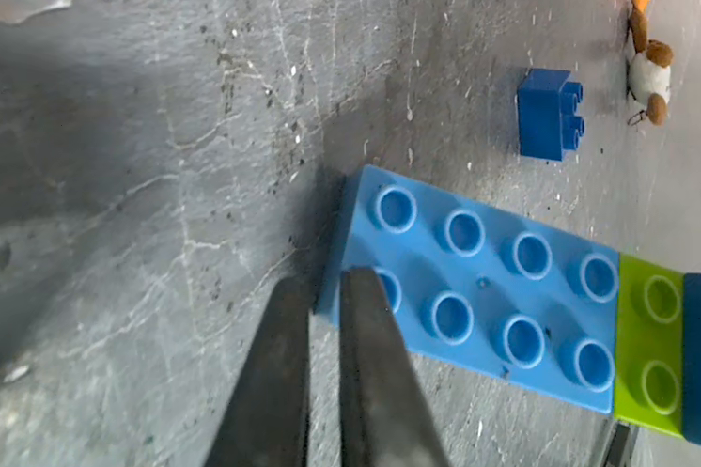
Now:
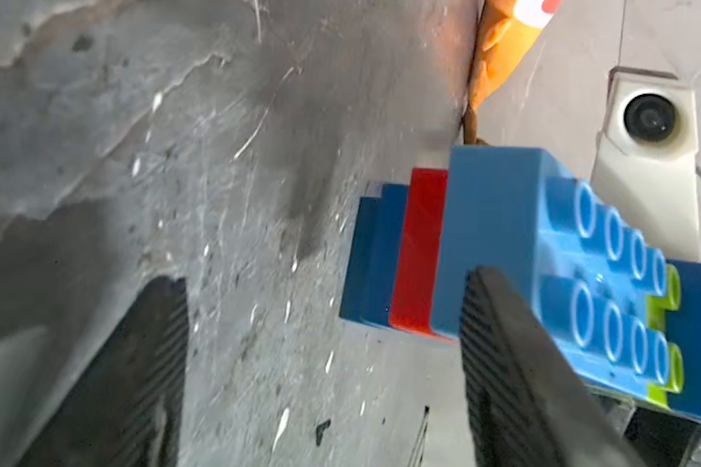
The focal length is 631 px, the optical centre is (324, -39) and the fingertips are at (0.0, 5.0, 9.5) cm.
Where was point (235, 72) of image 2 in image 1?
out of view
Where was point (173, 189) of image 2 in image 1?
[241, 4]
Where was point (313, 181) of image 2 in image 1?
[416, 38]
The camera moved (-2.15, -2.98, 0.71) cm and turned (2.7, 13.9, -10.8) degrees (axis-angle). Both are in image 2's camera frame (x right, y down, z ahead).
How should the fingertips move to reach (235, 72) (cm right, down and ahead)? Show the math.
Same point in image 1: out of view, so can't triangulate
Depth ≈ 12.9 cm
Right of the camera ≈ -1.8 cm
Down from the camera ≈ 2.1 cm
Offset = (right, down, depth) - fingertips = (-1.8, 2.1, 12.9) - (0.0, 5.0, 9.5) = (-1.8, -2.9, 3.4) cm
Between the fingers? no
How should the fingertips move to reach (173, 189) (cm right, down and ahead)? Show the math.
Same point in image 1: (241, 4)
Lens distortion: small
With the camera's turn undone = (241, 4) rotated by (-2.7, -13.9, 10.8) degrees = (67, 5)
Parallax in y = 5 - 189 = -184 px
Pixels from centre = 5 - (-39) = 44 px
Depth = (focal length × move down - pixels from centre × move ahead) / parallax = (631 × (-2.98) - 44 × 0.71) / (-184) = (-1880.38 - 31.24) / (-184) = -1911.62 / (-184) = 10.4 cm
Right of the camera ≈ -2.5 cm
Down from the camera ≈ 3.5 cm
Offset = (right, down, depth) - fingertips = (-2.5, 3.5, 10.4) - (0.0, 5.0, 9.5) = (-2.5, -1.5, 0.9) cm
Between the fingers? maybe
